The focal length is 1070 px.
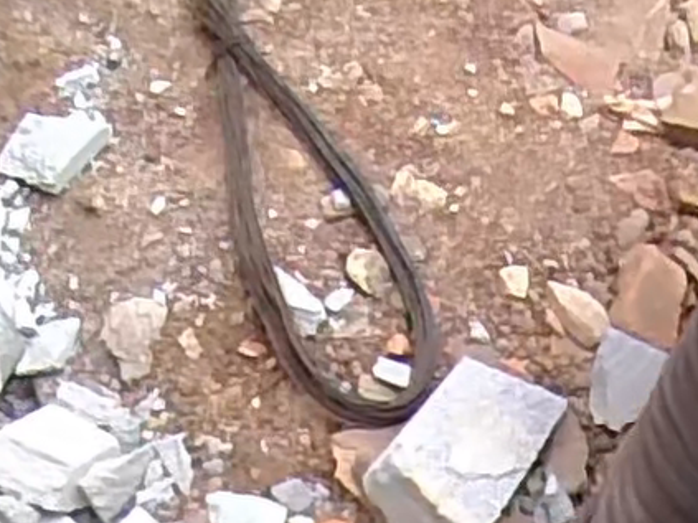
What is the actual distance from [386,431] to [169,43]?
0.409 m

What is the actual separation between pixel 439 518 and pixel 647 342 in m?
0.222

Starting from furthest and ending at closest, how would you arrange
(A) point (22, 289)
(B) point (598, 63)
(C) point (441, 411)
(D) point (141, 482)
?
1. (B) point (598, 63)
2. (A) point (22, 289)
3. (D) point (141, 482)
4. (C) point (441, 411)

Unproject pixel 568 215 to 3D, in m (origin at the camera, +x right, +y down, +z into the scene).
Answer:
(0.172, -0.036, 0.830)

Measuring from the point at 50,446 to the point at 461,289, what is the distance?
31.4cm

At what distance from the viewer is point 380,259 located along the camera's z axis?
0.796 meters

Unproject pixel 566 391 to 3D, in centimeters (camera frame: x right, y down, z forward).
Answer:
(15.6, 9.3, 76.3)

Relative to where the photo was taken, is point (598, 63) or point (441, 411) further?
point (598, 63)

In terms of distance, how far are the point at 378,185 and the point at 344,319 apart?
0.400 ft

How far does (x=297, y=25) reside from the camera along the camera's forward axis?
915mm

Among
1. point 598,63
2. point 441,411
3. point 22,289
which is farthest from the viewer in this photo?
point 598,63

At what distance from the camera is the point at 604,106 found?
35.68 inches

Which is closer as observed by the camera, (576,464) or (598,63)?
(576,464)

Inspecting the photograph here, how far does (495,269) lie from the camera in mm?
805

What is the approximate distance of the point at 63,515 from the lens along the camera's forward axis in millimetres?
735

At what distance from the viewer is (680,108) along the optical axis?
88.2cm

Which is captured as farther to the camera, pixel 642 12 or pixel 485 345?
pixel 642 12

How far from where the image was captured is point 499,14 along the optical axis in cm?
95.9

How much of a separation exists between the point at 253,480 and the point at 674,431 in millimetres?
391

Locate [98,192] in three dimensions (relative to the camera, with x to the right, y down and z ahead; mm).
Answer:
(-201, -56, 855)

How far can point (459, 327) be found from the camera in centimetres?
77.7

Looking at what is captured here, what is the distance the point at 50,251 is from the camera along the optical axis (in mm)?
859

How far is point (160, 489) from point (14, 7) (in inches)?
18.85
